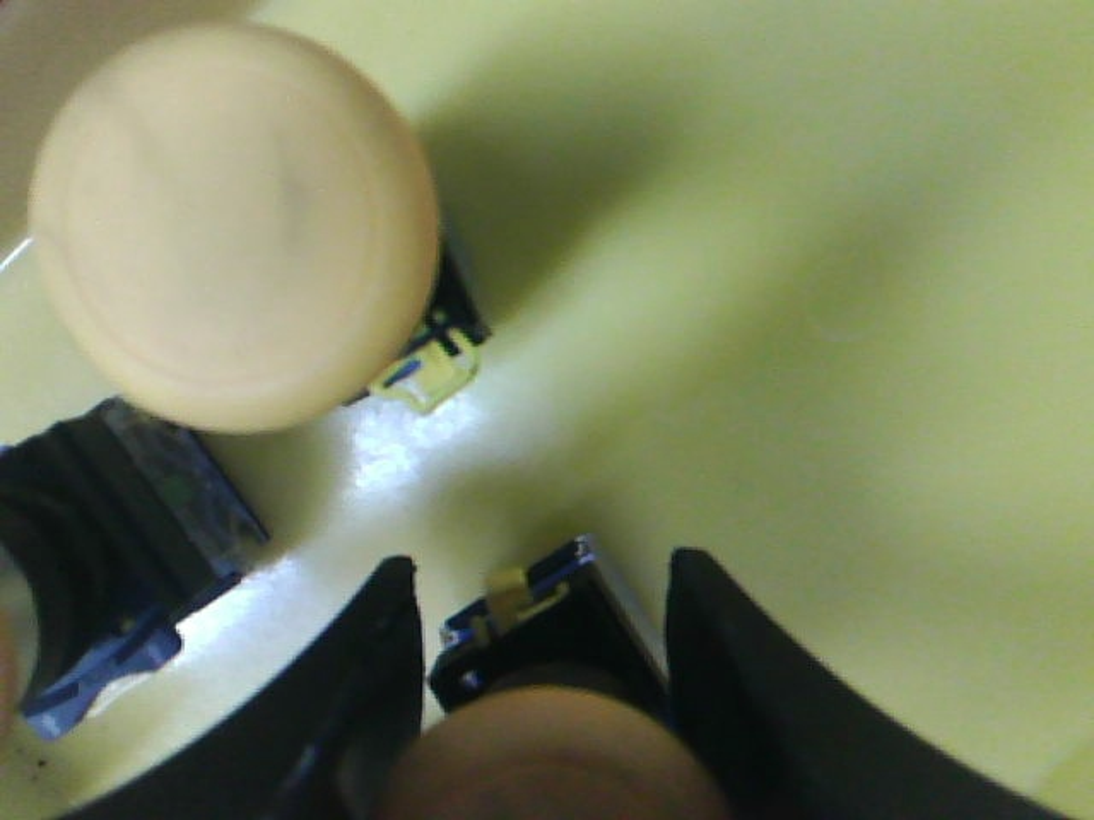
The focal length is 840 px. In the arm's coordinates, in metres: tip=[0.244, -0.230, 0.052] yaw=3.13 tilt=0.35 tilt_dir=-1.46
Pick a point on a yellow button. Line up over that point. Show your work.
Yellow button: at (233, 200)
Going straight down, the gripper lands at: (562, 621)
Error right in the picture: about -0.028 m
Error up in the picture: about 0.052 m
Picture right, in the arm's axes = (cos(yaw), sin(yaw)) = (cos(3.13), sin(3.13)) = (-1.000, 0.012)
Picture up, in the arm's axes = (-sin(yaw), cos(yaw)) = (-0.012, -1.000)
Move = error right * picture right + error up * picture up = -0.028 * (-1.000, 0.012) + 0.052 * (-0.012, -1.000) = (0.027, -0.052) m
New position = tip + move = (0.244, -0.230) + (0.027, -0.052) = (0.271, -0.282) m
Distance to move = sqrt(0.027^2 + (-0.052)^2) = 0.059 m
Lined up to begin with (within 0.02 m)? 0.059 >= 0.02, so no
